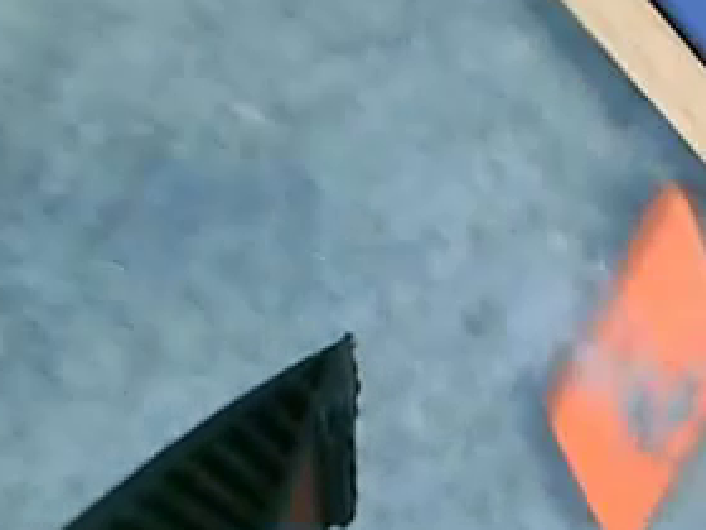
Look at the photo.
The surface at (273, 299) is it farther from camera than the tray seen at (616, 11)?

Yes

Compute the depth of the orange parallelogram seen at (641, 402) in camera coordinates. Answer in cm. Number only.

20.3

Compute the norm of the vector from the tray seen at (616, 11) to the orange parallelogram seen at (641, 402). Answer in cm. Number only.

7.5

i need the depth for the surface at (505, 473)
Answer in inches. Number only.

8.4

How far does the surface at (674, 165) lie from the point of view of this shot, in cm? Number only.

18.2

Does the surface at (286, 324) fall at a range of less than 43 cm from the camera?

Yes

